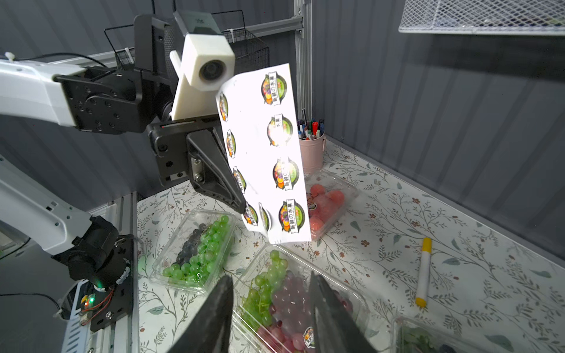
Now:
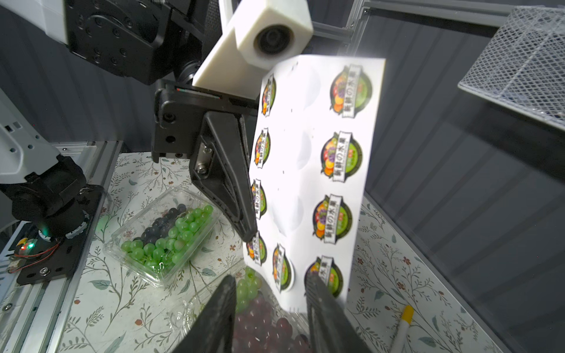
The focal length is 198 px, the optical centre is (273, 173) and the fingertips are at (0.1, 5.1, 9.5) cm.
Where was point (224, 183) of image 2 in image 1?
[218, 182]
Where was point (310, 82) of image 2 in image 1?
[247, 90]
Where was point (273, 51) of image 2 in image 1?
[215, 76]
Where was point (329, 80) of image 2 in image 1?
[258, 85]
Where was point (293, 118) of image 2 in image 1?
[244, 116]
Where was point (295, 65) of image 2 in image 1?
[235, 82]
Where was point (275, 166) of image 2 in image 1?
[242, 151]
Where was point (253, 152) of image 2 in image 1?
[226, 150]
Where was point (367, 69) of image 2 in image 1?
[279, 72]
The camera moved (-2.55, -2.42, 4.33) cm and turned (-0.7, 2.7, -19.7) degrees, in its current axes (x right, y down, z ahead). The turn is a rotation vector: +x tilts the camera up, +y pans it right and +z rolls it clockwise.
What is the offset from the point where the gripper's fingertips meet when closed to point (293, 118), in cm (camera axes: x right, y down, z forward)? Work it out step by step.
Match in image 1: (244, 116)
Lens distortion: small, but non-square pixels can throw off triangulation
Estimated depth ≈ 9.3 cm
Right of the camera ≈ 0.9 cm
Down from the camera ≈ -2.4 cm
From the fingertips = (right, down, depth) - fingertips = (0.9, -2.4, 9.3) - (0.1, 5.1, 9.5) = (0.8, -7.5, -0.2) cm
Between the fingers? no
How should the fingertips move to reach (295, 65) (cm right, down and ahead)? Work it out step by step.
Match in image 1: (235, 82)
Lens distortion: small, but non-square pixels can throw off triangulation
Estimated depth ≈ 9.2 cm
Right of the camera ≈ 1.0 cm
Down from the camera ≈ -4.7 cm
From the fingertips = (right, down, depth) - fingertips = (1.0, -4.7, 9.2) - (0.1, 5.1, 9.5) = (0.9, -9.8, -0.3) cm
Between the fingers? no
